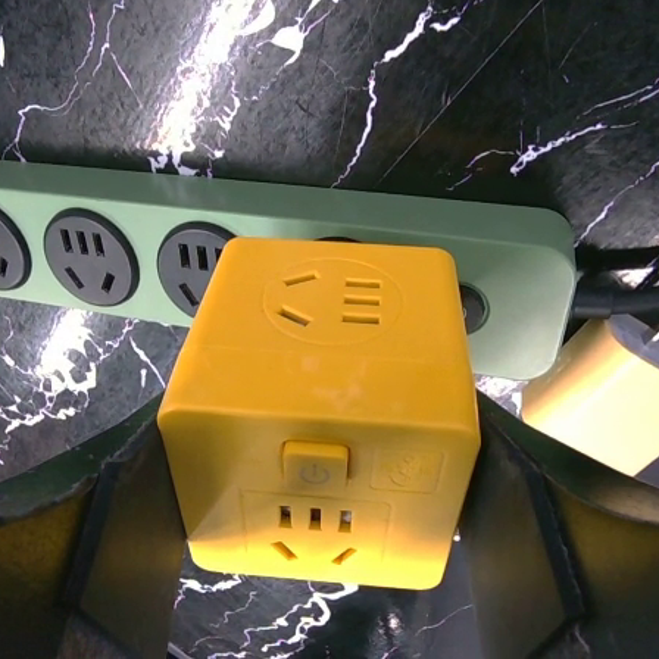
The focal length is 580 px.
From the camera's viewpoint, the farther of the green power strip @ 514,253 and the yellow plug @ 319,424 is the green power strip.
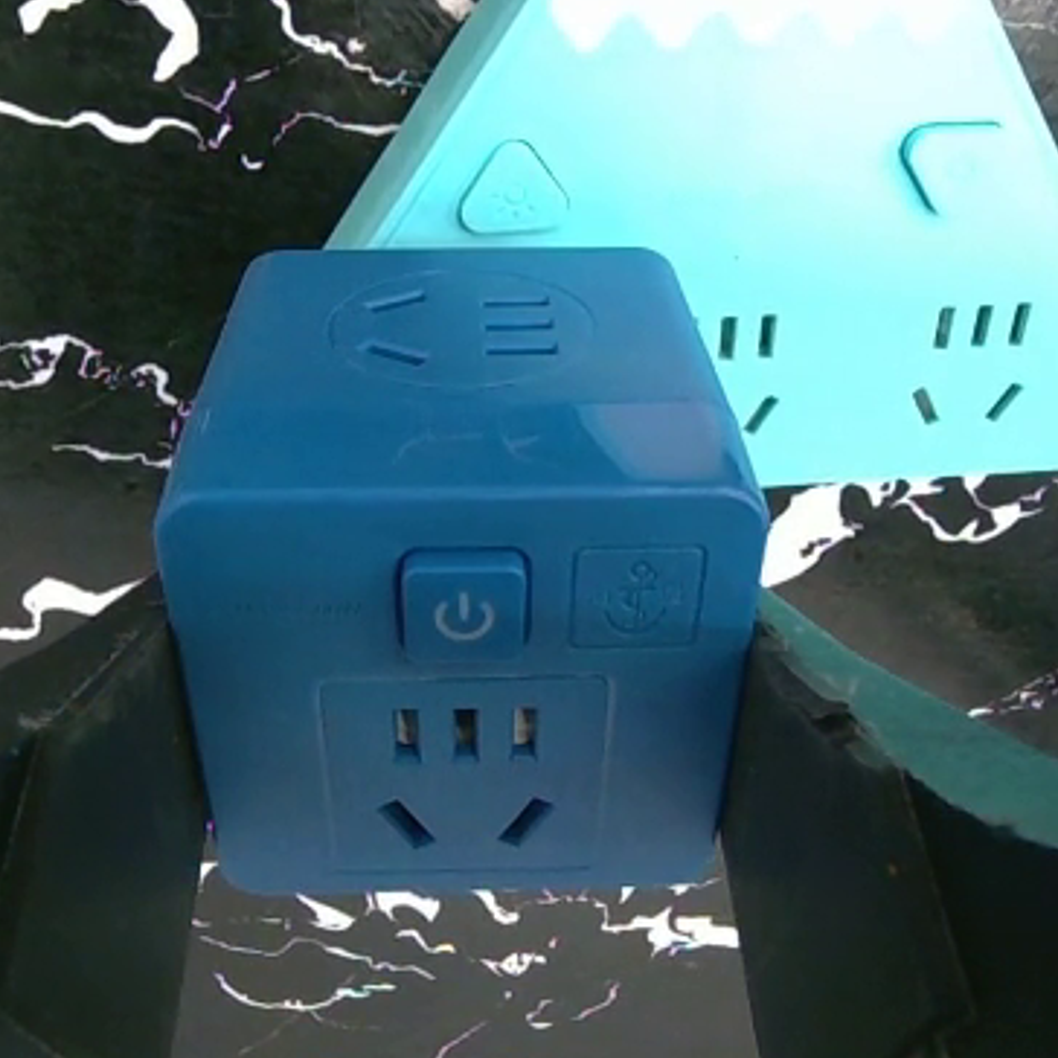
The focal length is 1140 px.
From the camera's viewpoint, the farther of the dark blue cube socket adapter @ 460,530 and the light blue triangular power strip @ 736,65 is the light blue triangular power strip.
